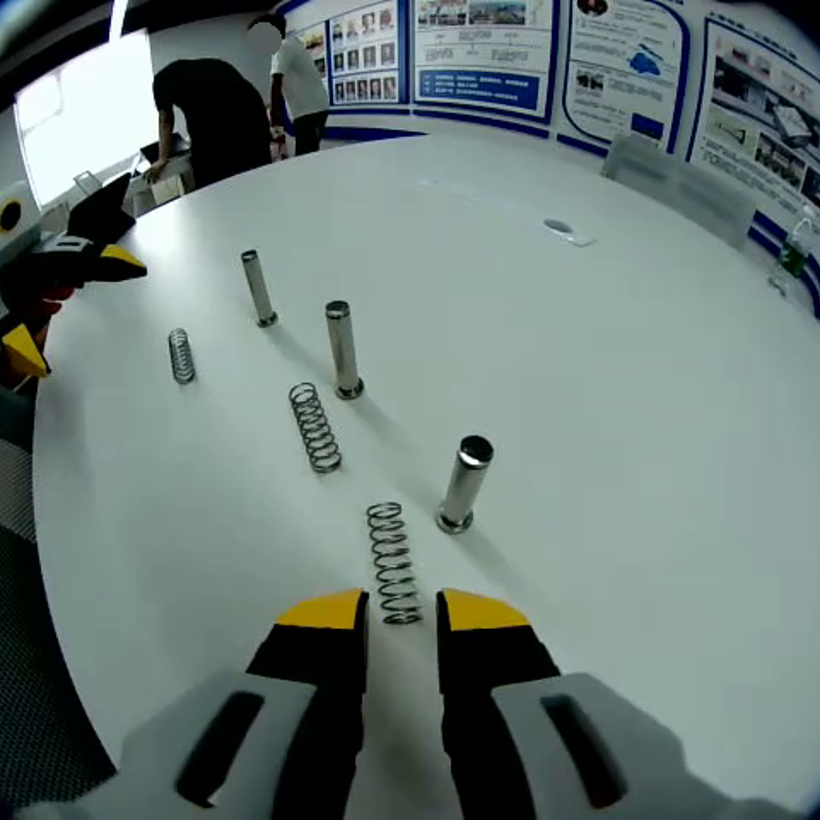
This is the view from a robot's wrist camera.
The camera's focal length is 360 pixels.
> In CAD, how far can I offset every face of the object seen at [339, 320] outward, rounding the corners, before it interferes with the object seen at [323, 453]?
0.010 metres.
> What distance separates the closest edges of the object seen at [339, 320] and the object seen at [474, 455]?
0.083 metres.
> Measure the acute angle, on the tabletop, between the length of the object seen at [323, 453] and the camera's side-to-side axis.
65°.
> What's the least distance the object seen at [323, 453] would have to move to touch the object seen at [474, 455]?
0.055 metres.
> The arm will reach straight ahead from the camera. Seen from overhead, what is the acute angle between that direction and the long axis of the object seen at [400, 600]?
12°.
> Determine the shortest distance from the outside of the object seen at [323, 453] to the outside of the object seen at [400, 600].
0.028 metres.
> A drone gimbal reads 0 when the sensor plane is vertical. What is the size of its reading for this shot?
51°.
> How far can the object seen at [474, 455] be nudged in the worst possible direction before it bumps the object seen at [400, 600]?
0.014 metres.
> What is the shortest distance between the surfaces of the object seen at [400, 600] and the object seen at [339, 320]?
0.066 metres.
